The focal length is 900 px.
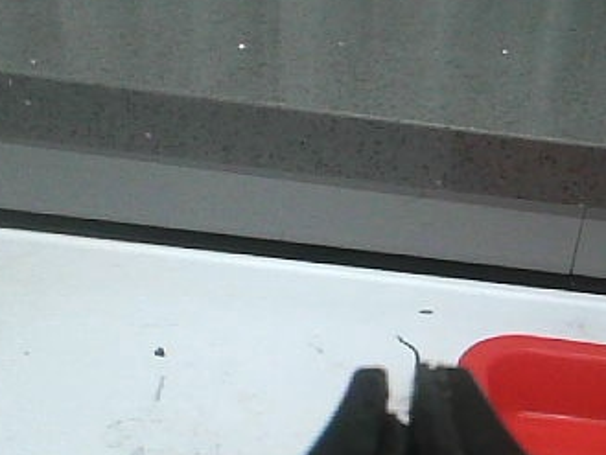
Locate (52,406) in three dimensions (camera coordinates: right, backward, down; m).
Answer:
(-0.107, -0.411, 0.077)

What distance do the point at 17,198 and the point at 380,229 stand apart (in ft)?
0.707

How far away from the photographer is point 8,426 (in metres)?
0.397

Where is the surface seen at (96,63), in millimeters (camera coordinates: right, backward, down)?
(-120, -552, -96)

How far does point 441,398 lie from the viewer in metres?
0.106

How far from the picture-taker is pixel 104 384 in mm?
426

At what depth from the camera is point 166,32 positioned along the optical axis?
63.3 cm

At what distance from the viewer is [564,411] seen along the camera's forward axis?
416 millimetres

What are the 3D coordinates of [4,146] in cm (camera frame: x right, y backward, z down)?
(-16.9, -54.8, -4.7)

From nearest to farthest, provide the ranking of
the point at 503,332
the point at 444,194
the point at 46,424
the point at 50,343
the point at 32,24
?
the point at 46,424 < the point at 50,343 < the point at 503,332 < the point at 444,194 < the point at 32,24

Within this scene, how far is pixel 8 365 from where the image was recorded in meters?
0.436

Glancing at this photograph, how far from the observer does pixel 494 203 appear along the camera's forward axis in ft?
1.719

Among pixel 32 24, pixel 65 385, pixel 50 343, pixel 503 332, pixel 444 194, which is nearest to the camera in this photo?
pixel 65 385

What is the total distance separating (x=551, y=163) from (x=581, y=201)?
3.1 centimetres

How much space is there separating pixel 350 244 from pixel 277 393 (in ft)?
0.483

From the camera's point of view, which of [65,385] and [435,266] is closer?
[65,385]

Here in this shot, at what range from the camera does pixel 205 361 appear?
0.447 meters

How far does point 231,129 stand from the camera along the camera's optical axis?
0.520m

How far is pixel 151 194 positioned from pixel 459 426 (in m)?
0.467

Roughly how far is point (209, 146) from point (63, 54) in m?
0.111

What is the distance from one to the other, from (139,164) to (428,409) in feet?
1.493

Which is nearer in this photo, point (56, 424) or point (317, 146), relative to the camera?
point (56, 424)

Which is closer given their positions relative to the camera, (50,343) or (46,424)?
(46,424)
